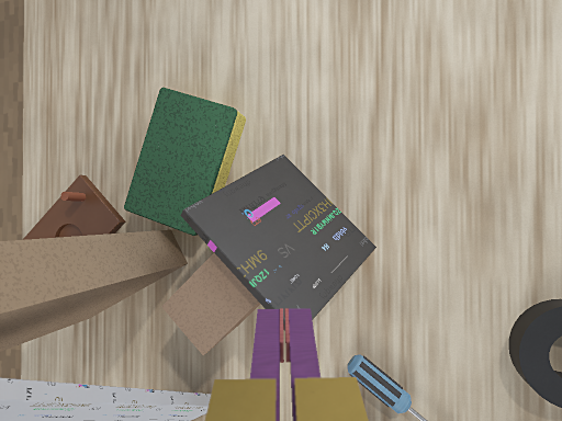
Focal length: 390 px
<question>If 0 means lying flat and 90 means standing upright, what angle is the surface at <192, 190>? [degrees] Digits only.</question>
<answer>0</answer>
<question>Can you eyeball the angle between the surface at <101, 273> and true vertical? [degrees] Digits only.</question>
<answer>0</answer>
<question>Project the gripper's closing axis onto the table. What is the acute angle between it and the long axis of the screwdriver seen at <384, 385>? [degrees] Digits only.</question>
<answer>38</answer>
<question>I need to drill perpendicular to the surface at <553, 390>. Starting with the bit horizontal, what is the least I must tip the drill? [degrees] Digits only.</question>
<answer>90</answer>
